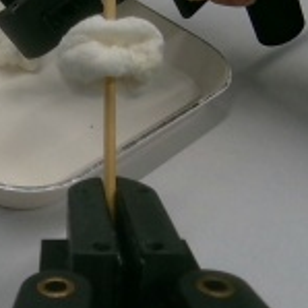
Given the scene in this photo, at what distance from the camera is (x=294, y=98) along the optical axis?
0.266m

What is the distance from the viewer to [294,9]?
250 mm

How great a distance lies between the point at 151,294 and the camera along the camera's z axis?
72mm

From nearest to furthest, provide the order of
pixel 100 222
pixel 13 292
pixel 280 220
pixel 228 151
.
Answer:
pixel 100 222
pixel 13 292
pixel 280 220
pixel 228 151

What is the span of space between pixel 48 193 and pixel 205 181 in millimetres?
75

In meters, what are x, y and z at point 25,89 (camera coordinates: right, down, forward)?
(-0.059, -0.030, 0.202)

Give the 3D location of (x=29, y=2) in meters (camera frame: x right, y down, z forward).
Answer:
(-0.048, -0.059, 0.173)

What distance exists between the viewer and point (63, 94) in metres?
0.207

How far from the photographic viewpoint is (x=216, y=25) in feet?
1.008

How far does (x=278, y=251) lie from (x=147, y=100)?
9.1 centimetres

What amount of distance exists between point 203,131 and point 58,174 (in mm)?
79

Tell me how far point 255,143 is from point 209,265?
0.079 meters

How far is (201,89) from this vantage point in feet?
0.785

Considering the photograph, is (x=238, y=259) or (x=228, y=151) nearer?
(x=238, y=259)

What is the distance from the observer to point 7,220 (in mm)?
151

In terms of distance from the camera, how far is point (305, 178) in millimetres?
216

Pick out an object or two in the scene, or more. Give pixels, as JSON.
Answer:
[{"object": "wooden skewer", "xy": [110, 137]}]

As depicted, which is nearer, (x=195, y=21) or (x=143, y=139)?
(x=143, y=139)
